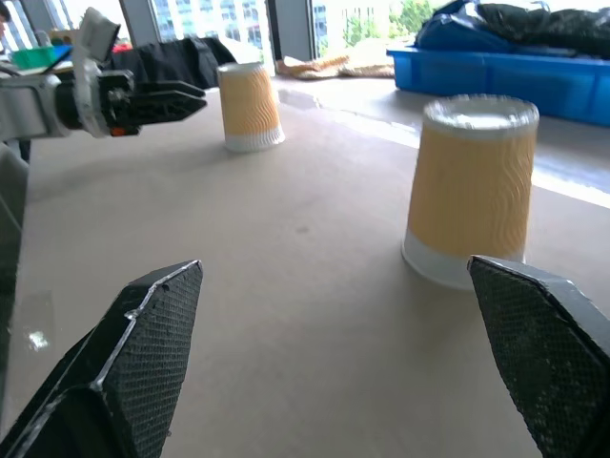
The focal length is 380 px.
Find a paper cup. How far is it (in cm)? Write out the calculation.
Location: (251, 118)
Endpoints: (246, 64), (256, 150)
Size in the image = √((256 − 246)² + (150 − 64)²) = 87 px
Real size ≈ 8.8 cm
Depth = focal length × real size ÷ size in the image = 380 × 8.8 ÷ 87 = 38.4 cm
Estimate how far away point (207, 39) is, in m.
1.144
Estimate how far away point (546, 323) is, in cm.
6.9
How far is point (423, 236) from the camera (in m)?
0.206
